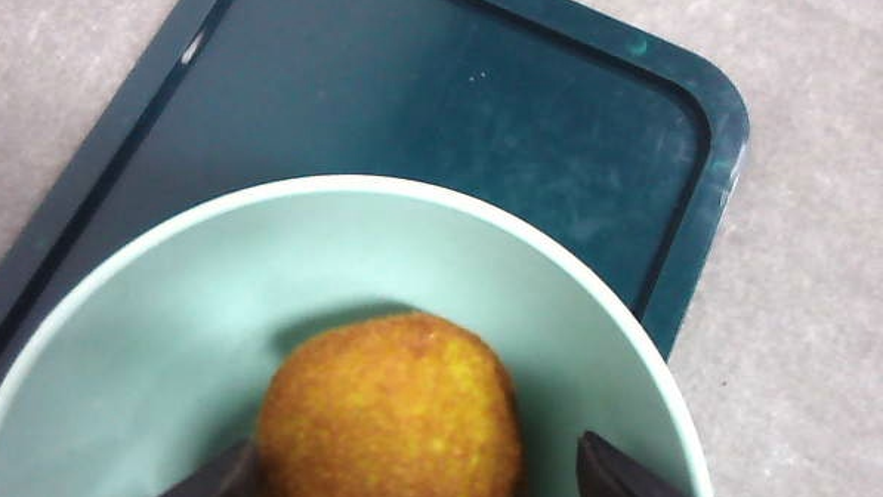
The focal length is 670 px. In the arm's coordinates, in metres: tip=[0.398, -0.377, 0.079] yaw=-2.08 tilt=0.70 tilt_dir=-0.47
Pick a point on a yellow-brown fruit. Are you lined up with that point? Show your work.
Yellow-brown fruit: pixel (389, 484)
Spot straight below the gripper: (426, 455)
Offset right in the picture ≈ -0.006 m
Offset up in the picture ≈ -0.005 m
Picture right, in the arm's axes = (cos(yaw), sin(yaw)) = (cos(-2.08), sin(-2.08)) = (-0.487, -0.873)
Picture up, in the arm's axes = (-sin(yaw), cos(yaw)) = (0.873, -0.487)
Move = offset right * picture right + offset up * picture up = -0.006 * (-0.487, -0.873) + (-0.005) * (0.873, -0.487) = (-0.001, 0.008) m
Target = tip + move = (0.398, -0.377) + (-0.001, 0.008) = (0.397, -0.369) m
Length of the move = sqrt((-0.001)^2 + 0.008^2) = 0.008 m
Lined up (within 0.02 m)? 0.008 < 0.02, so yes
